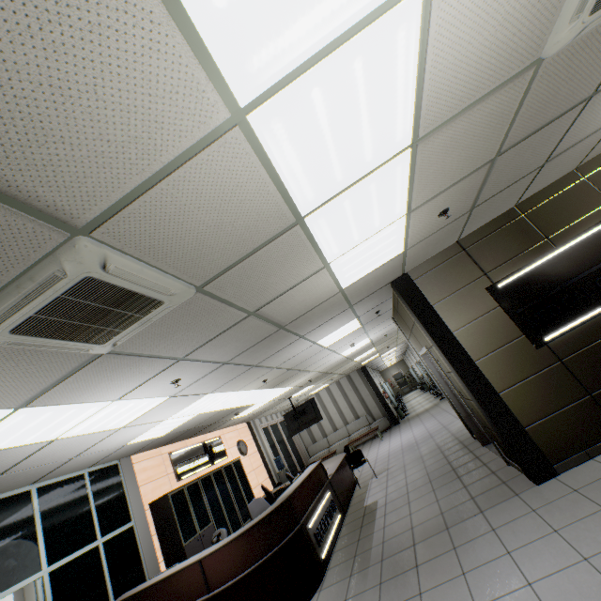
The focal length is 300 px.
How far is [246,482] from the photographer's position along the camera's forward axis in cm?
913

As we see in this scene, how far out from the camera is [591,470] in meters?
3.54

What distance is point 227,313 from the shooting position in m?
3.09

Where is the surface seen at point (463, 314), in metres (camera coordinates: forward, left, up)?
(4.59, -2.49, -0.21)

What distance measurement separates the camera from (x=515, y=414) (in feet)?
13.5

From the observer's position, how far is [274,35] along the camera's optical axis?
1201 millimetres

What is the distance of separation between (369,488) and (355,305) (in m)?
5.23

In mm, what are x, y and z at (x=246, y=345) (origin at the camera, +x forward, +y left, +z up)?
(4207, 756, -624)

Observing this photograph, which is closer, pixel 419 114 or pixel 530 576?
pixel 419 114

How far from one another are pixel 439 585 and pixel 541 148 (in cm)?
483

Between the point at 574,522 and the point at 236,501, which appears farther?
the point at 236,501

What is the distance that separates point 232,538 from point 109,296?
12.9ft

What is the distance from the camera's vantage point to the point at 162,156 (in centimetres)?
140

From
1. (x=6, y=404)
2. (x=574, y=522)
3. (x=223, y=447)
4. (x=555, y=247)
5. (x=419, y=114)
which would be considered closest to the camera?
(x=419, y=114)

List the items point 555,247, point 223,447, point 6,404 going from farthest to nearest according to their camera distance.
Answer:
point 223,447 > point 555,247 > point 6,404

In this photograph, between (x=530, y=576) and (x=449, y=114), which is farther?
(x=530, y=576)

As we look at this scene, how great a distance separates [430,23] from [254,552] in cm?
567

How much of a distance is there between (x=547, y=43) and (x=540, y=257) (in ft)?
10.7

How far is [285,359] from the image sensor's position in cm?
610

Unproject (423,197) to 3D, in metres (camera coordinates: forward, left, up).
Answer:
(3.01, -1.24, 1.03)

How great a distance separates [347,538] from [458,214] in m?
5.73

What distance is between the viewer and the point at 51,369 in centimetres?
242

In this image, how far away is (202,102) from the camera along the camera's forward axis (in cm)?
128
